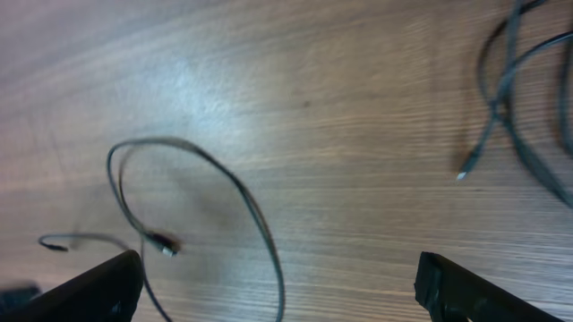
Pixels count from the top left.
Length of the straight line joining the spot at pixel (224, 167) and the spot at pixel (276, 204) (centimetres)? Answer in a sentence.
The vector from the spot at pixel (224, 167) to the spot at pixel (276, 204) has a length of 6.3 centimetres.

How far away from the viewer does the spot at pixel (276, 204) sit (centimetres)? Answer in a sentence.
From the lens, the spot at pixel (276, 204) is about 27.5 centimetres away.

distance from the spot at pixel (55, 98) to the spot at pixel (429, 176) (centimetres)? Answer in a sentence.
The Euclidean distance from the spot at pixel (55, 98) to the spot at pixel (429, 176) measures 42.5 centimetres.

